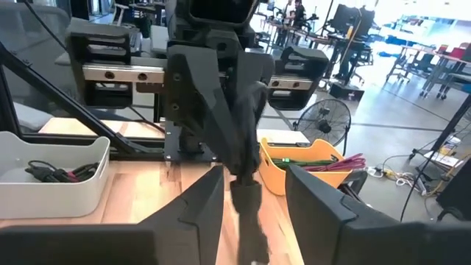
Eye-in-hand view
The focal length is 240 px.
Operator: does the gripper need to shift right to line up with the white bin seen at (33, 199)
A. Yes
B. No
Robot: B
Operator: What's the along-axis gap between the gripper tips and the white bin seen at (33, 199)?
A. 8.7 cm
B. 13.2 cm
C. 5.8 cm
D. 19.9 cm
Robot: D
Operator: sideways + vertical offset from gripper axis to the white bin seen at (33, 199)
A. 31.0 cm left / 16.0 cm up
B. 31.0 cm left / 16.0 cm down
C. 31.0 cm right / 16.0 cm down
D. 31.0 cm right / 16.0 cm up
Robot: B
